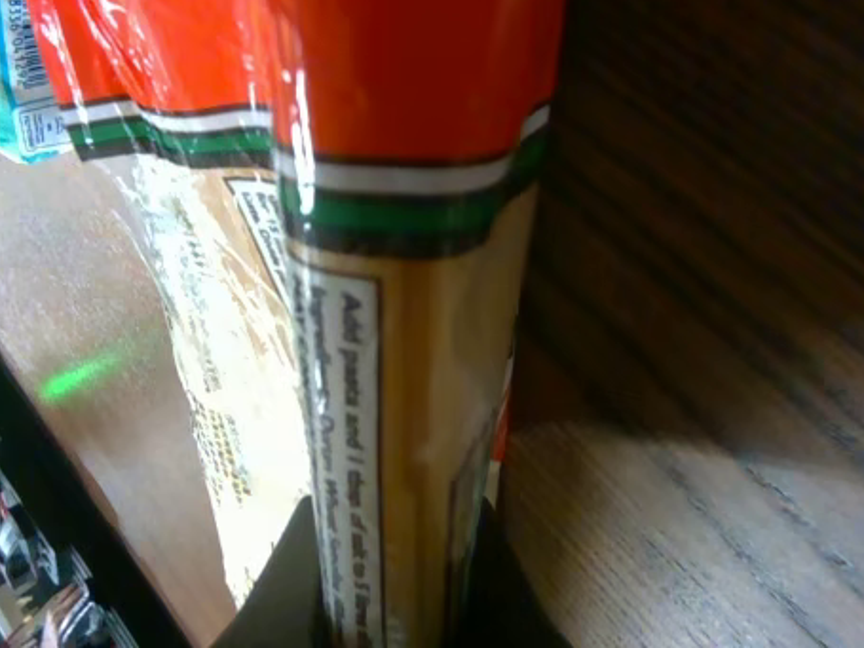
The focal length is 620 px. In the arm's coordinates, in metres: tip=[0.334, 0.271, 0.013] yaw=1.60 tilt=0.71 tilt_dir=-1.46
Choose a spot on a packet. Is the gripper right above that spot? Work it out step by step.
Packet: pixel (329, 88)
Spot straight below the gripper: (480, 449)
Offset right in the picture: about 0.011 m (measured in the arm's xy plane; from this camera angle, the point appears left of the landing spot)
Offset up in the picture: about 0.068 m
Picture right, in the arm's axes = (cos(yaw), sin(yaw)) = (cos(1.60), sin(1.60)) = (-0.029, 1.000)
Picture up, in the arm's axes = (-sin(yaw), cos(yaw)) = (-1.000, -0.029)
Move = offset right * picture right + offset up * picture up = 0.011 * (-0.029, 1.000) + 0.068 * (-1.000, -0.029) = (-0.068, 0.009) m
Goal = tip + move = (0.334, 0.271) + (-0.068, 0.009) = (0.266, 0.280) m
Distance to move = sqrt((-0.068)^2 + 0.009^2) = 0.069 m
Lined up (within 0.02 m)? 0.069 >= 0.02, so no
